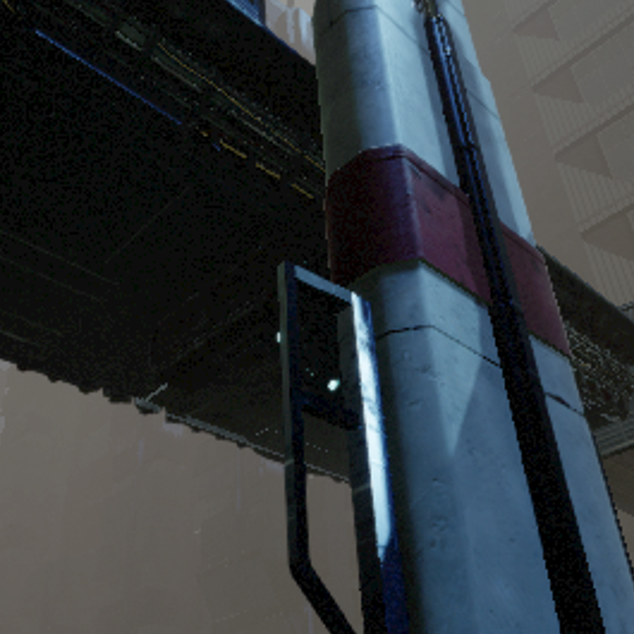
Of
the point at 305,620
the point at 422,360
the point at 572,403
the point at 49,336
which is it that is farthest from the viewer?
the point at 305,620

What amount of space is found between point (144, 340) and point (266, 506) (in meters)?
37.8

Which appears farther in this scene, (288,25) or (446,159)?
(288,25)

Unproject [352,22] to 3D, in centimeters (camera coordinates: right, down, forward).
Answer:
(31, -253, 665)

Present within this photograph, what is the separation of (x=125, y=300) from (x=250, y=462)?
40.7 m

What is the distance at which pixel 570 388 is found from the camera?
19.4ft

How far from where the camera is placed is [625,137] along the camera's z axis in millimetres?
41700

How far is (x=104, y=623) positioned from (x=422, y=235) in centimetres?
5538

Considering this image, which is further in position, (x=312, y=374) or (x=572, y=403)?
(x=312, y=374)

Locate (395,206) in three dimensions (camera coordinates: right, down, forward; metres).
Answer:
(0.54, -0.76, 5.31)

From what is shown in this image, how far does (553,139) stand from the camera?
44.6 meters

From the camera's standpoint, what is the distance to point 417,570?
392 centimetres

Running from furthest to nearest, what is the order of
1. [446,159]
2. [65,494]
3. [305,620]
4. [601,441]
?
[65,494]
[305,620]
[601,441]
[446,159]

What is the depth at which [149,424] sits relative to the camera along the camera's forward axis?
60.1 meters

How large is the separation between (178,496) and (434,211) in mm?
53321

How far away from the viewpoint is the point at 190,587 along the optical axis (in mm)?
53176

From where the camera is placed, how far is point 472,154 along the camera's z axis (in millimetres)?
6400

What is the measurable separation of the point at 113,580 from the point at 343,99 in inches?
2203

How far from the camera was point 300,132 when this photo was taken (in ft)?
24.9

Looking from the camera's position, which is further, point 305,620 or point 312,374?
point 305,620

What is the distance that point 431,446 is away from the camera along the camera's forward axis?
169 inches

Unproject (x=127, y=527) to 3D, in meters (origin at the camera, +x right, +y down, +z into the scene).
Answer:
(-13.88, 15.46, 55.74)

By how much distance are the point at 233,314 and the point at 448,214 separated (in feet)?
9.19
